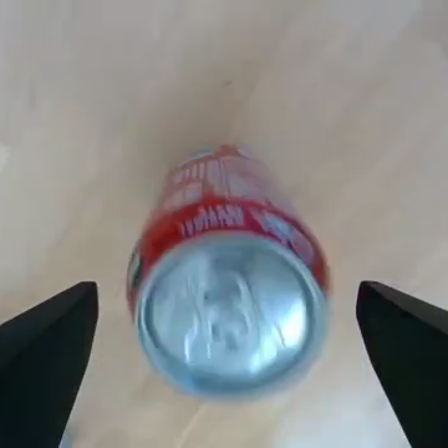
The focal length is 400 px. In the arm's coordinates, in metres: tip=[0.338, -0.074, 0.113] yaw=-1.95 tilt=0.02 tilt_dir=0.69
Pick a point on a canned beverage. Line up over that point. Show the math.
Canned beverage: at (227, 278)
Going straight down, the gripper lands at: (222, 295)
Gap right in the picture ≈ 0.001 m
Gap up in the picture ≈ 0.006 m
Picture right, in the arm's axes = (cos(yaw), sin(yaw)) = (cos(-1.95), sin(-1.95)) = (-0.370, -0.929)
Picture up, in the arm's axes = (-sin(yaw), cos(yaw)) = (0.929, -0.370)
Move = gap right × picture right + gap up × picture up = 0.001 × (-0.370, -0.929) + 0.006 × (0.929, -0.370) = (0.005, -0.003) m
Target = tip + move = (0.338, -0.074) + (0.005, -0.003) = (0.343, -0.077) m
Distance to move = √(0.005² + (-0.003)²) = 0.006 m
Lined up to begin with (within 0.02 m)? 0.006 < 0.02, so yes
